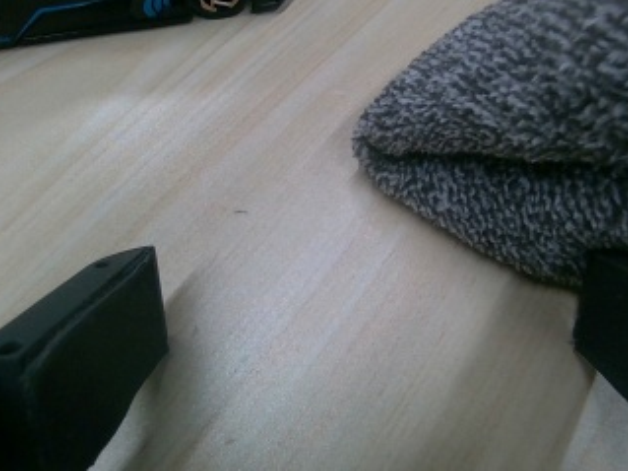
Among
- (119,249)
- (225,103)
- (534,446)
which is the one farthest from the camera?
(225,103)

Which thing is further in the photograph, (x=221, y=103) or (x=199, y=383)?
(x=221, y=103)

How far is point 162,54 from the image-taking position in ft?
0.463

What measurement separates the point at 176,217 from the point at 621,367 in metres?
0.103

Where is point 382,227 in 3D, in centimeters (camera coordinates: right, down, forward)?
(1.8, -0.2, 11.1)

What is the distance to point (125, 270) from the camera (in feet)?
0.248

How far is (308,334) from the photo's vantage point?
9.9cm

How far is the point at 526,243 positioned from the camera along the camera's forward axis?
8.5 cm

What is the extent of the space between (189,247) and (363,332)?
0.048m

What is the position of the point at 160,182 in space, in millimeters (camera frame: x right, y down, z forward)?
(-42, -15, 119)

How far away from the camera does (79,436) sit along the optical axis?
0.063 m

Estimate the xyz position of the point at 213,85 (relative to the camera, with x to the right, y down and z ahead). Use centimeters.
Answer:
(-3.1, -4.7, 13.4)

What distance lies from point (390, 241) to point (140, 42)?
10.8 centimetres

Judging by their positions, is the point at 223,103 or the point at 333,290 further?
the point at 223,103

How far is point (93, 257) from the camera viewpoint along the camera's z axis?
0.357 ft

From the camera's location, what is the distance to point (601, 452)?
0.283 ft

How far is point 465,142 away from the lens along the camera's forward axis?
82 millimetres

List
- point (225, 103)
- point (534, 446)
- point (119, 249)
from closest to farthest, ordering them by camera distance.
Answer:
point (534, 446)
point (119, 249)
point (225, 103)

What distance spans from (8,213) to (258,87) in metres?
0.078

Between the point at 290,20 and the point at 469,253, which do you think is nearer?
the point at 469,253

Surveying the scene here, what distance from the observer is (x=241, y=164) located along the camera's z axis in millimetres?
121

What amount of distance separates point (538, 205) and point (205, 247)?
77mm

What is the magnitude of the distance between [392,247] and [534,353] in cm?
4.1
